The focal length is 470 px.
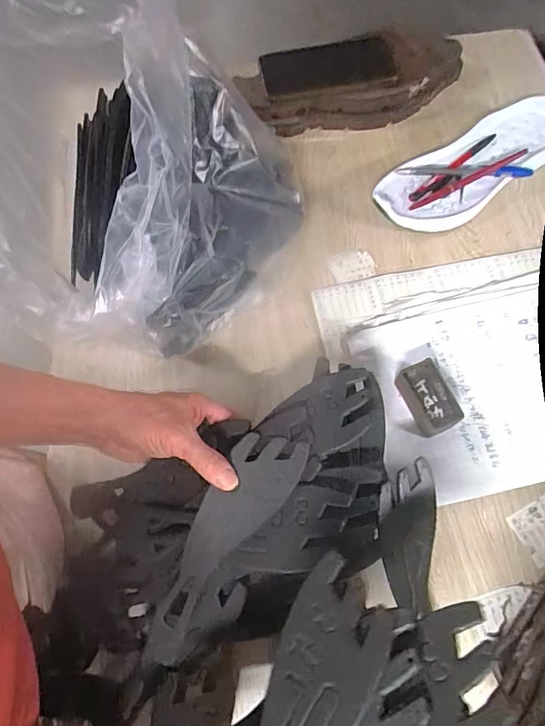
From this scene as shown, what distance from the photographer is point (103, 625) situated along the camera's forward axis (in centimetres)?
40.5

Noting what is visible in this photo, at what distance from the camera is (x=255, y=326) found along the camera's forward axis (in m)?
0.527

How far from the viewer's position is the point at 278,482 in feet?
1.255

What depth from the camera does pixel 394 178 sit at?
570 millimetres

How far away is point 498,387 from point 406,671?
12.38 inches

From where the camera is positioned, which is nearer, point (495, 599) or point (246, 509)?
point (246, 509)

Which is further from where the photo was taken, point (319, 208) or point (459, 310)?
point (319, 208)

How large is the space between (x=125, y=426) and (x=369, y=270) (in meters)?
0.334

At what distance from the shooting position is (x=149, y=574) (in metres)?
0.404

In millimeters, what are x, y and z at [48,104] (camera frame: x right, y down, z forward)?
(-211, -243, 444)

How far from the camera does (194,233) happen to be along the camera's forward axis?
383 millimetres

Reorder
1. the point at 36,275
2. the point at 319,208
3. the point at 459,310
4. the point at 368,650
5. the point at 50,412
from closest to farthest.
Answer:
the point at 368,650 < the point at 50,412 < the point at 36,275 < the point at 459,310 < the point at 319,208

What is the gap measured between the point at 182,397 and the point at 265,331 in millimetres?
152

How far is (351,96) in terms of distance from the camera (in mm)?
582

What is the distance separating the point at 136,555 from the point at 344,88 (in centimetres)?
57.1

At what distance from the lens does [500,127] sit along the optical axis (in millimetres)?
581

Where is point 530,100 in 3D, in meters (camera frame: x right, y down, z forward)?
(0.317, -0.323, 0.580)

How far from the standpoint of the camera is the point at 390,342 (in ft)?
1.669

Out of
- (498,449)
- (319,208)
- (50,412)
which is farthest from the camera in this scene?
(319,208)

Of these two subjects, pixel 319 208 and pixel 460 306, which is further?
pixel 319 208

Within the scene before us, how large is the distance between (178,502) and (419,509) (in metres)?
0.210

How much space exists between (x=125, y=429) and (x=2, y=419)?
86mm

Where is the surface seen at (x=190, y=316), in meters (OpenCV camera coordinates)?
(-0.080, -0.045, 0.455)
